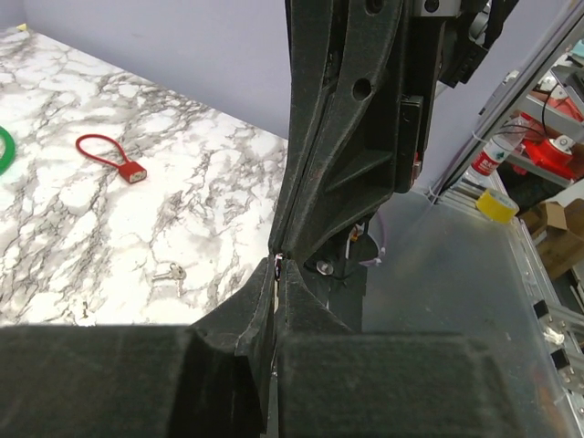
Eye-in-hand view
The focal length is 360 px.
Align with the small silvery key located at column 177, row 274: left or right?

Left!

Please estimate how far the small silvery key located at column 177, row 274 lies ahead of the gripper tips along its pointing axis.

Around 18.8 cm forward.

